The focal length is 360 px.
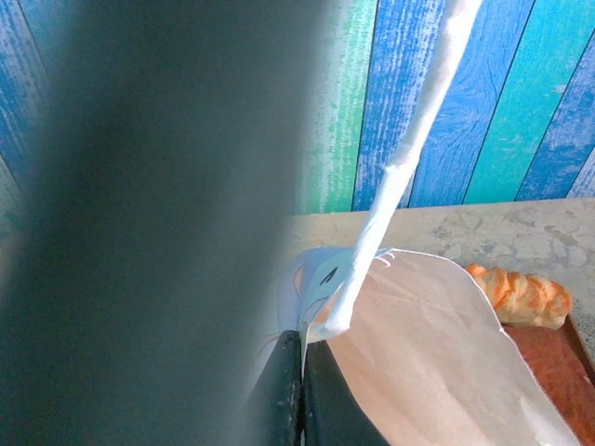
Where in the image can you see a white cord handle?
(409,158)

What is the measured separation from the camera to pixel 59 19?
38.2 cm

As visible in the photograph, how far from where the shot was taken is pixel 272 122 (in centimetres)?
48.1

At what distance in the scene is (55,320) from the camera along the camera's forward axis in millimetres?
405

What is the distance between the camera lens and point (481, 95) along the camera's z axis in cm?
49.3

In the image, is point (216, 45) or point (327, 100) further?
point (327, 100)

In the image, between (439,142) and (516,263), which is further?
(439,142)

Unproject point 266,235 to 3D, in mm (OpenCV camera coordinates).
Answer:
(-46, 17, 512)

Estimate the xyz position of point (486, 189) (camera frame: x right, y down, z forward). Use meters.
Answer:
(0.308, -0.057, 0.593)

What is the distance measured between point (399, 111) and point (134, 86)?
0.340 meters

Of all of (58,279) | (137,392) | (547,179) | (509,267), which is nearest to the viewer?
(137,392)

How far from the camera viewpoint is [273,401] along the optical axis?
2.38 inches

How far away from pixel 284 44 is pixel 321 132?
124 millimetres

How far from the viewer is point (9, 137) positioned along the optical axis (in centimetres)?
45.2

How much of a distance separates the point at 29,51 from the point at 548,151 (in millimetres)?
714

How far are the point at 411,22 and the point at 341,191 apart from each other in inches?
9.61

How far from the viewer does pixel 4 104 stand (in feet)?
1.402

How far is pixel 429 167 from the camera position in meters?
0.557
